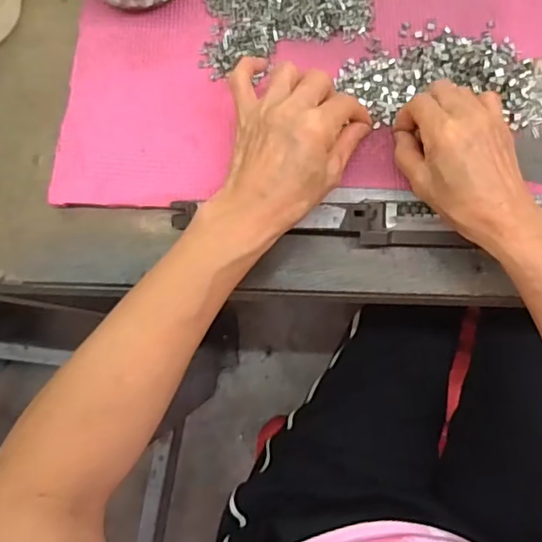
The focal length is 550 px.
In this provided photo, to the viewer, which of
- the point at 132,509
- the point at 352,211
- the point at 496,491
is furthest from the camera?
the point at 132,509

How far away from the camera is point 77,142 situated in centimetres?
43.9

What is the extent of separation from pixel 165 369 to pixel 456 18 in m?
0.351

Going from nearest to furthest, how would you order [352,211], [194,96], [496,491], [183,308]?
[183,308], [352,211], [194,96], [496,491]

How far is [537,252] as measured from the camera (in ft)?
1.075

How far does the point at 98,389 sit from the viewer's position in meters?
0.346

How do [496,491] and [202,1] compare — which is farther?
[496,491]

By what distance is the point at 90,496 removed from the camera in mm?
346

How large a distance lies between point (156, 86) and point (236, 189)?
13.8 centimetres

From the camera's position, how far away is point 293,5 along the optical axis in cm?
43.0

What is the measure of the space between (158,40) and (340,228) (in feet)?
0.710

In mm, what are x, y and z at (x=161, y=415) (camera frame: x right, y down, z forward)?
(-67, 89, 377)

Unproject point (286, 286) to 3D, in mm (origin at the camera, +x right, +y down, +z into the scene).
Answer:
(13, 10, 420)

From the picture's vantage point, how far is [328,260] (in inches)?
16.51

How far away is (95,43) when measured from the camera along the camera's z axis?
0.452m

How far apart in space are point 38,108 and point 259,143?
0.206m

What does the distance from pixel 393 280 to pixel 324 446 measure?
0.245 meters

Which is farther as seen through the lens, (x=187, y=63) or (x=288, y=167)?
(x=187, y=63)

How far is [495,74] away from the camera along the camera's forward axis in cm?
39.8

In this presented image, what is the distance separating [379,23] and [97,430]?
14.09 inches

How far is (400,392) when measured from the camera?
603 mm

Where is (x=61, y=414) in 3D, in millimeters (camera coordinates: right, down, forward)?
(-116, 79, 347)

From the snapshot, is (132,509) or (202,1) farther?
(132,509)
